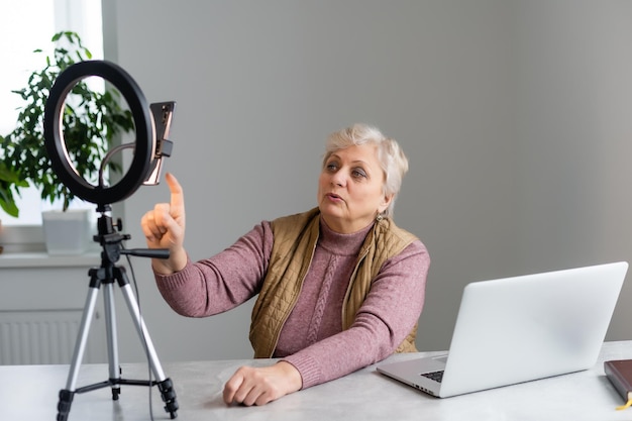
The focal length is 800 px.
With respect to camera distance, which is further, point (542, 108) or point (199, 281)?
point (542, 108)

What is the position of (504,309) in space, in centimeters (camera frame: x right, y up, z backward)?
(36, -19, -152)

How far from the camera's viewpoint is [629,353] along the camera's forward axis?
186 cm

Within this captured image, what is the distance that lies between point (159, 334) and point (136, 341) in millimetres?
94

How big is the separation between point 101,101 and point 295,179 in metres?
0.83

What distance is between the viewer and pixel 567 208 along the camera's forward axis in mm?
2680

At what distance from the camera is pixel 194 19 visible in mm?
3221

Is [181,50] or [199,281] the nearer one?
[199,281]

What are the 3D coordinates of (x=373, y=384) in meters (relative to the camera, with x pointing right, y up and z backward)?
(0.12, -0.36, -1.67)

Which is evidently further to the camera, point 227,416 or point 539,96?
point 539,96

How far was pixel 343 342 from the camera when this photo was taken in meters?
1.75

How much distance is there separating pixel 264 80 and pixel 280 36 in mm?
187

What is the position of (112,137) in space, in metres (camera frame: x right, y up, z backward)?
(-0.85, 0.30, -3.33)

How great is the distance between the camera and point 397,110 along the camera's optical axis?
3.29 metres

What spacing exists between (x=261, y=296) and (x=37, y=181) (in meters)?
1.41

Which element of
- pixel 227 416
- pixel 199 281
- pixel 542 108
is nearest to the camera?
pixel 227 416

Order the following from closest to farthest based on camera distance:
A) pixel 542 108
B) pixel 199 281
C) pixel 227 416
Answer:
pixel 227 416 < pixel 199 281 < pixel 542 108

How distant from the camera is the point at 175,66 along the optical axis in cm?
323

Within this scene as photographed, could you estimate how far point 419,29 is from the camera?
10.7 feet

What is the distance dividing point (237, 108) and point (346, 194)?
1213 millimetres

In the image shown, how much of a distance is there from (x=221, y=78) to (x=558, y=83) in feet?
4.33

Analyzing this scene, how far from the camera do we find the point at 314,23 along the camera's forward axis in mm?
3240

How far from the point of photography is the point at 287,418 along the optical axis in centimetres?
147
